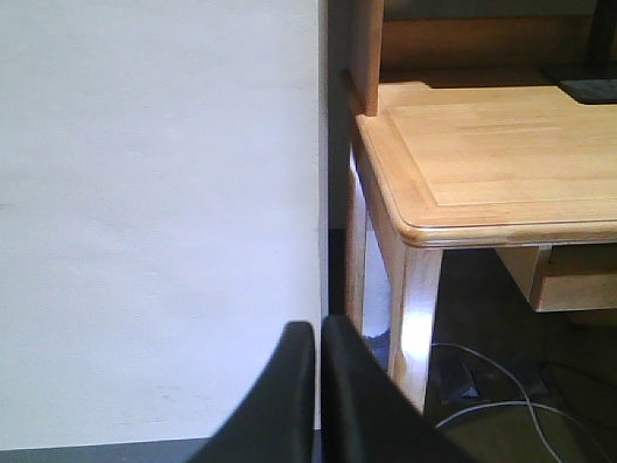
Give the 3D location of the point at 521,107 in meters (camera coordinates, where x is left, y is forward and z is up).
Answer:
(-0.295, 0.797, 0.171)

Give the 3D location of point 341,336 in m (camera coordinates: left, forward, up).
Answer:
(-0.006, 0.109, -0.020)

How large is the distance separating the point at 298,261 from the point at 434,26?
44.4 centimetres

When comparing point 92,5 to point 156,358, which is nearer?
point 92,5

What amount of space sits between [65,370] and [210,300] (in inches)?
11.13

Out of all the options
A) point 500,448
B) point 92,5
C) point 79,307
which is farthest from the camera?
point 500,448

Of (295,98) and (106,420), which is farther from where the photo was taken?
(106,420)

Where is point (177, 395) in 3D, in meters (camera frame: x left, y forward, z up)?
(0.229, 1.035, -0.289)

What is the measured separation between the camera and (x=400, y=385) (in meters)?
0.679

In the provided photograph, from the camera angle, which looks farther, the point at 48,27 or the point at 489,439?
the point at 489,439

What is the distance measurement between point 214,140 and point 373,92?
22.6 centimetres

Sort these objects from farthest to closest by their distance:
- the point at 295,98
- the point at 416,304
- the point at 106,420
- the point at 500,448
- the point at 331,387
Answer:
the point at 500,448 → the point at 106,420 → the point at 295,98 → the point at 416,304 → the point at 331,387

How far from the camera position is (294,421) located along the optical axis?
0.080 meters

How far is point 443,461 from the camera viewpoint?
7.0cm

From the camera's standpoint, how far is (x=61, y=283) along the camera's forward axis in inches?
35.23

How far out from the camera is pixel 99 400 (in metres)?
1.028

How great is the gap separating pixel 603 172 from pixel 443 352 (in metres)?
0.849

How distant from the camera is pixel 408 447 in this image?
0.074 metres

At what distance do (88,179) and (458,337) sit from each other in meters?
1.003

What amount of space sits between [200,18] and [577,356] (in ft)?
3.895

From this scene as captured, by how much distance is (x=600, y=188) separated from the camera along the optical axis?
598 mm

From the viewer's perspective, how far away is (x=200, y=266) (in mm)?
895

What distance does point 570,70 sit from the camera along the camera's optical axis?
0.917 m
